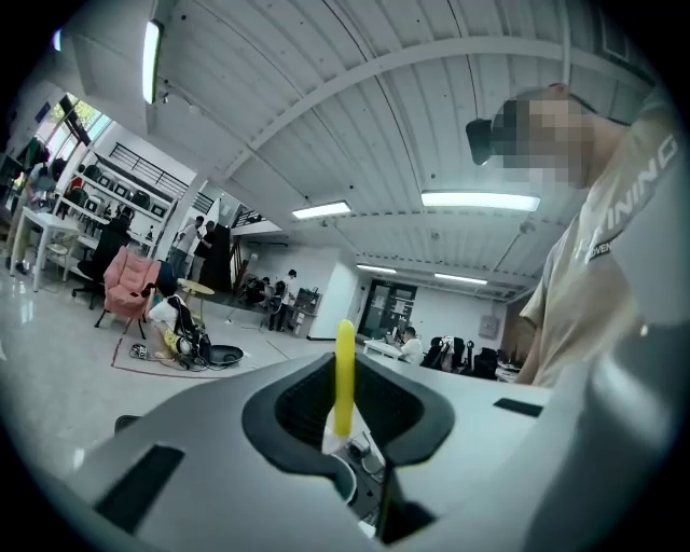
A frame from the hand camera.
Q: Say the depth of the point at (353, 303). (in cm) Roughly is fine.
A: 560cm
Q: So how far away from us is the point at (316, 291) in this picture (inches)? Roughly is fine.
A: 181in
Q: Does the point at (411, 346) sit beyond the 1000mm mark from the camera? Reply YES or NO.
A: YES
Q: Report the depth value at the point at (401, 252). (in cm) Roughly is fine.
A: 397cm
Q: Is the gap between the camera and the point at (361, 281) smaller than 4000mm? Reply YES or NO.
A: NO
